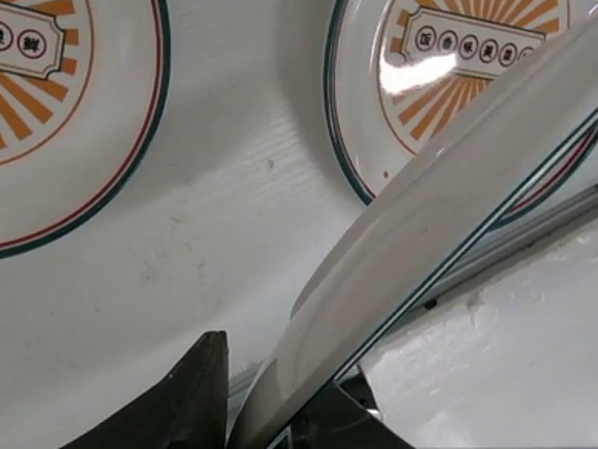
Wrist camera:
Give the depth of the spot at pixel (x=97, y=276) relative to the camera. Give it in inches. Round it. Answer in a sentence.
I'd say 12 in.

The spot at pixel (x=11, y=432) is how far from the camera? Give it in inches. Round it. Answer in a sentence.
The camera is 12 in from the spot at pixel (x=11, y=432).

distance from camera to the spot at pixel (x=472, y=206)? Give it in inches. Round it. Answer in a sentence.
That's 4 in.

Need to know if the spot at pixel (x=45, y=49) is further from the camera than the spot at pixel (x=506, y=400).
No.

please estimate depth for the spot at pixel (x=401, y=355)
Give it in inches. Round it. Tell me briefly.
Roughly 16 in.

